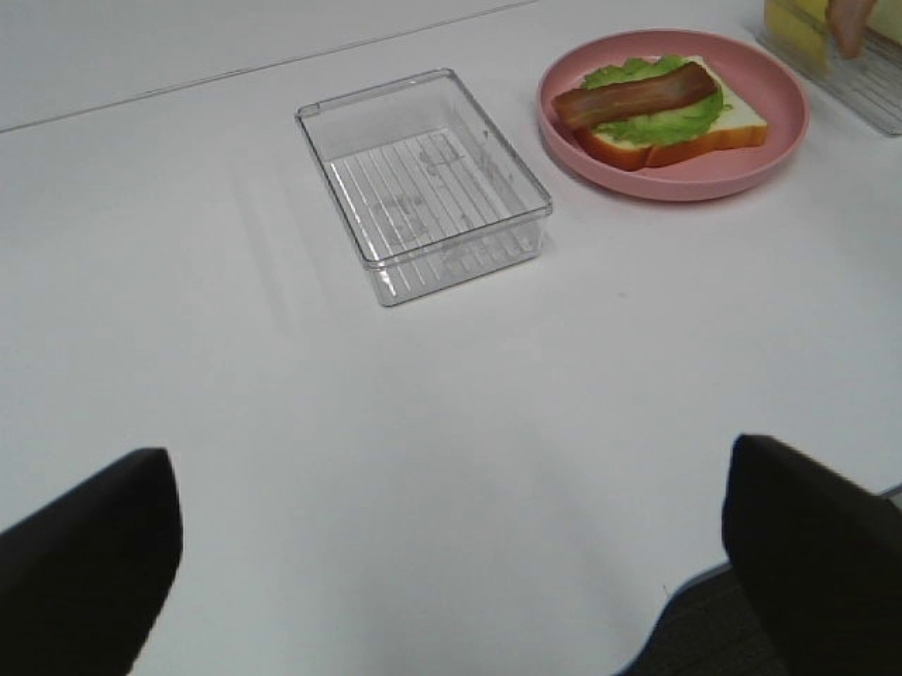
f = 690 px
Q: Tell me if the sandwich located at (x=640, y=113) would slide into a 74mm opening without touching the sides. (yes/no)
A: No
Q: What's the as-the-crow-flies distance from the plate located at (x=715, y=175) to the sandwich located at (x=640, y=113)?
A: About 75mm
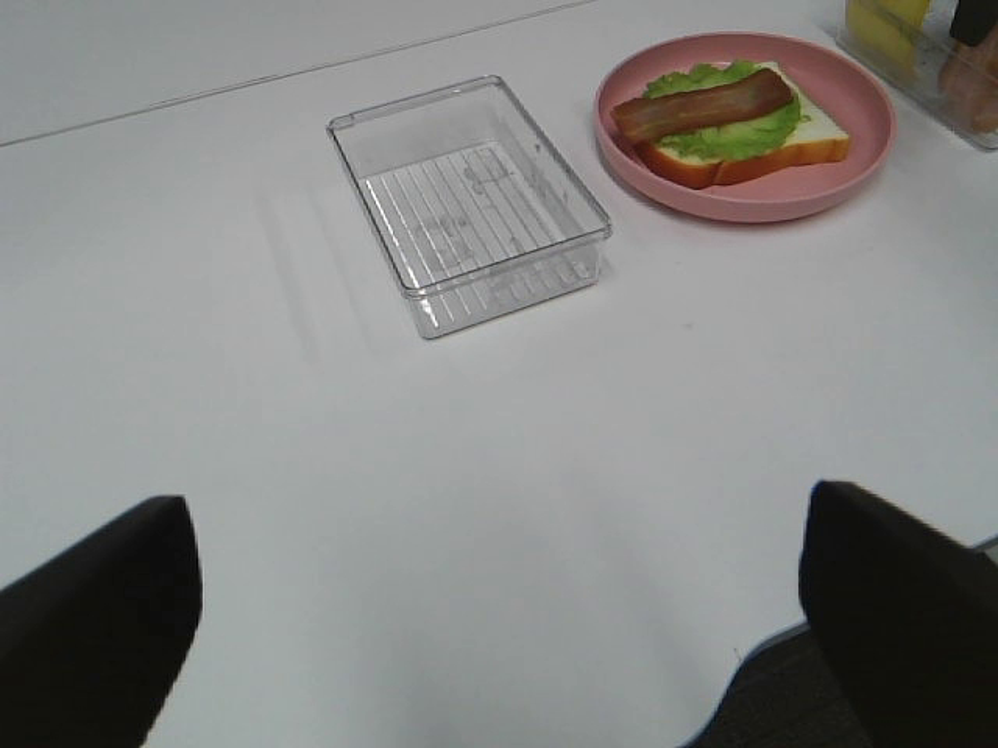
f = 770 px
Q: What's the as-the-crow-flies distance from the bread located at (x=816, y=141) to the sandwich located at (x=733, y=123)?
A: About 57mm
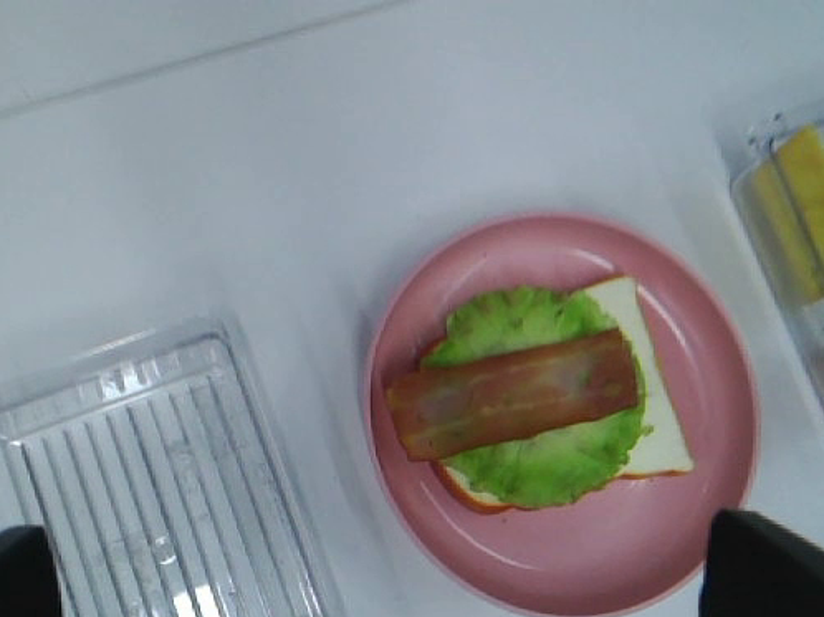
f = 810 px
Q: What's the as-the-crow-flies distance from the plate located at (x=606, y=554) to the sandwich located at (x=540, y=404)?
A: About 93mm
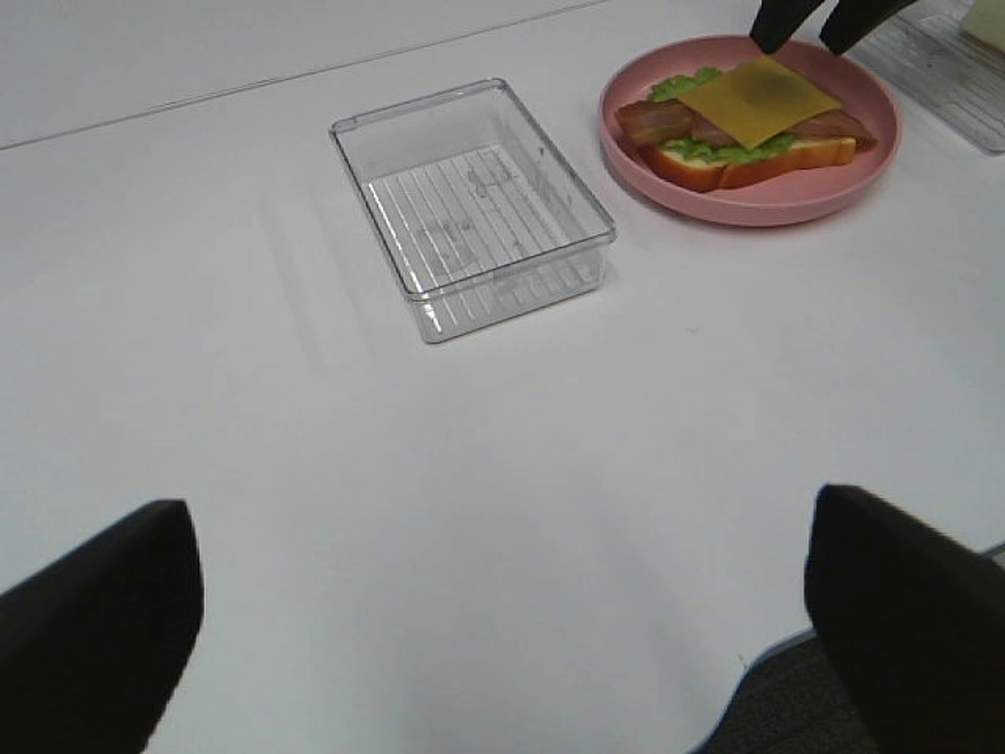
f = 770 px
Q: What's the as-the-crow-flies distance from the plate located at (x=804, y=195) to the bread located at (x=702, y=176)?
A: About 71mm
